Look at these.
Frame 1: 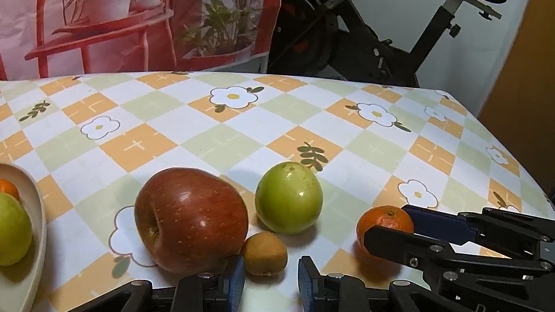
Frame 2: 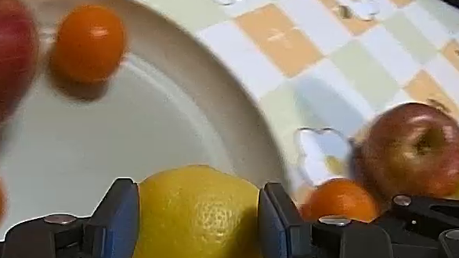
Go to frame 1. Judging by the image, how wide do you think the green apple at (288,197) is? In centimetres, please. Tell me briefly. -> Roughly 4.4 cm.
